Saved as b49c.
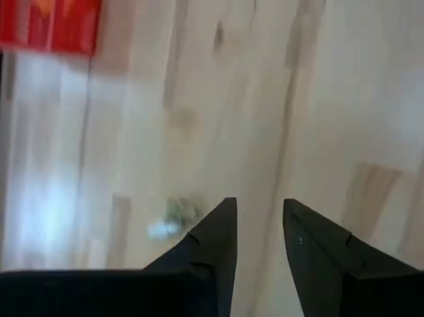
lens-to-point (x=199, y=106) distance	10.2 inches
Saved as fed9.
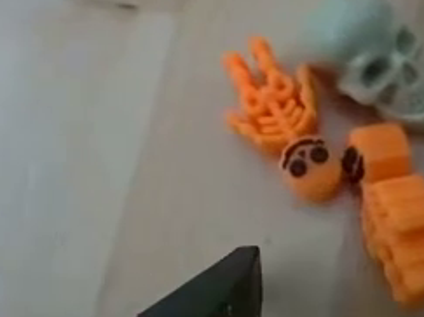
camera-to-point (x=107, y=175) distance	4.9 inches
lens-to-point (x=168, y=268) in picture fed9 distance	4.6 inches
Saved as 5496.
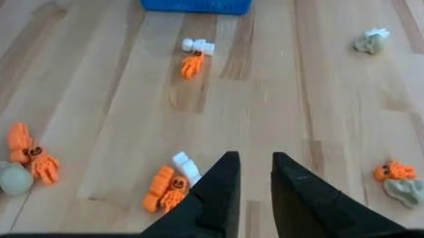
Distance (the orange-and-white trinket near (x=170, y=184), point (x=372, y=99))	8.8 inches
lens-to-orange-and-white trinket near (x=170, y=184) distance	9.7 inches
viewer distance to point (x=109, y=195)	9.8 inches
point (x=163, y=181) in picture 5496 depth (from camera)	9.5 inches
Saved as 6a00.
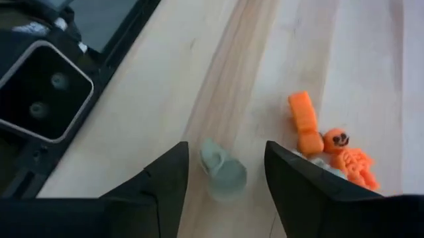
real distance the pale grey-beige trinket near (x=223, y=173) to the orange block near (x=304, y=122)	2.0 inches
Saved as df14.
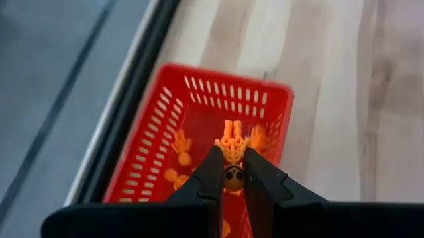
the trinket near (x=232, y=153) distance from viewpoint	4.0 inches
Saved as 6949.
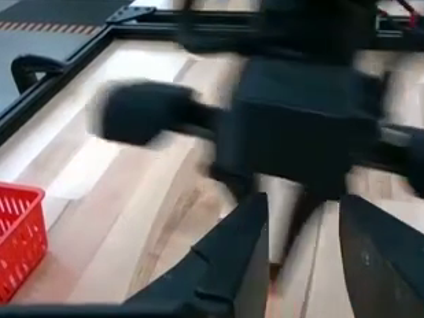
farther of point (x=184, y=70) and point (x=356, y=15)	point (x=184, y=70)
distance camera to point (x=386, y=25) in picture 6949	23.4 inches
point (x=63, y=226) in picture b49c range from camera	13.2 inches
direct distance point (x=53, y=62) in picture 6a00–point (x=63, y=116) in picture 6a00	1.2 inches
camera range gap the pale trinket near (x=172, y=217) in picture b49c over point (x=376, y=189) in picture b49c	2.2 inches
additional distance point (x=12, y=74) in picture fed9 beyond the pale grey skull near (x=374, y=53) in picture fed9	1.4 inches
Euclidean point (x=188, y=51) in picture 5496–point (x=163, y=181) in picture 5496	6.3 inches
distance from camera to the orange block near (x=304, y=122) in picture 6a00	4.6 inches
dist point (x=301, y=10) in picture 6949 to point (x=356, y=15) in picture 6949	0.9 inches
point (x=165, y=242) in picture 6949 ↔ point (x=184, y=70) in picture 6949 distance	11.2 inches
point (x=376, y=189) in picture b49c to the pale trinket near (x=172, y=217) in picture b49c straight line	6.7 inches
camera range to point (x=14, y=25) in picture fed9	5.5 inches
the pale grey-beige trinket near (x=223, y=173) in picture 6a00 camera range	4.6 inches
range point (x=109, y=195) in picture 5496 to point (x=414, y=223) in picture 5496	9.5 inches
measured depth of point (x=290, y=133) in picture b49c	9.0 inches
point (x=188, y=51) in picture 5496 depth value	13.6 inches
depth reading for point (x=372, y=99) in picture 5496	12.5 inches
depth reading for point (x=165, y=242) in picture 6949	14.8 inches
